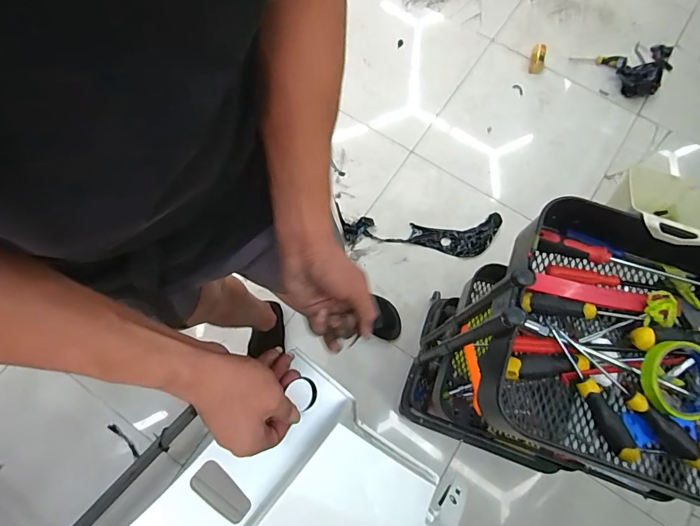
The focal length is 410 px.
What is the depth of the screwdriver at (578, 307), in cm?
54.8
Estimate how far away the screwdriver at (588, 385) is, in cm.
51.0
